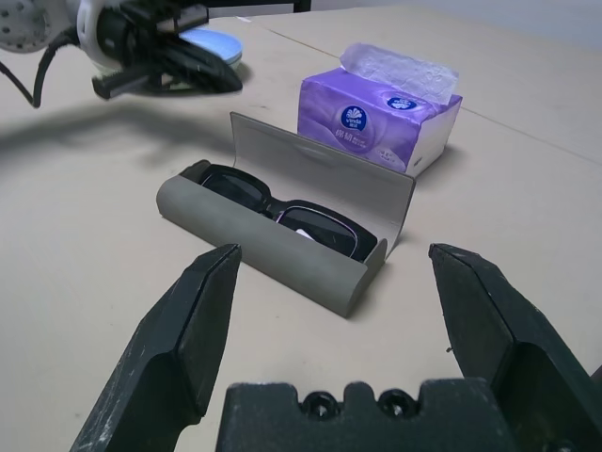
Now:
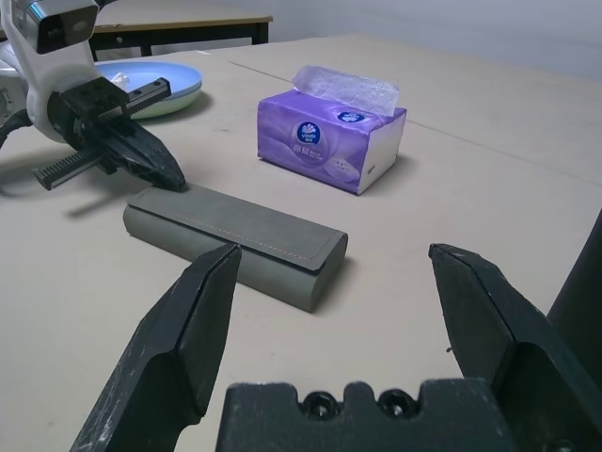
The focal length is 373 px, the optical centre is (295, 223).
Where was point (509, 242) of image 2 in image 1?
[566, 254]
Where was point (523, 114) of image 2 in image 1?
[589, 104]
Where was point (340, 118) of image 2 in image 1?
[390, 104]
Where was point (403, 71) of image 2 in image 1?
[455, 48]
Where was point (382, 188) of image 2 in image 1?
[427, 182]
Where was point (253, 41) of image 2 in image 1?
[295, 9]
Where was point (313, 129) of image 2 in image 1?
[359, 114]
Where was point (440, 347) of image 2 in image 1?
hidden
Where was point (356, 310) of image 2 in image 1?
[394, 319]
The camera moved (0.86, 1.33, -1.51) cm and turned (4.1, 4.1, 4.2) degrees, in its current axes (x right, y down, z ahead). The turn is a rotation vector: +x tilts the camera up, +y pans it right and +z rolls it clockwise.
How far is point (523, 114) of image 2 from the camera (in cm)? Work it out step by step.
Same point in image 1: (589, 104)
Lens distortion: small
With the camera's turn undone = (589, 104) rotated by (-4.1, -4.1, -4.2) degrees = (535, 119)
Shift in x = 535 - 523 = 12 px
Pixels from centre = 535 - 295 = 240 px
Depth = (focal length * move right - pixels from centre * move ahead) / shift = (373 * 0.86 - 240 * (-1.51)) / 12 = (320.78 - (-362.4)) / 12 = 683.18 / 12 = 56.9 cm
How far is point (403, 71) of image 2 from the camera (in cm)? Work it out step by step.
Same point in image 1: (455, 48)
Lens distortion: small
With the camera's turn undone = (455, 48) rotated by (-4.1, -4.1, -4.2) degrees = (409, 74)
Shift in x = 409 - 403 = 6 px, too small to triangulate
Estimated depth: about 78.2 cm
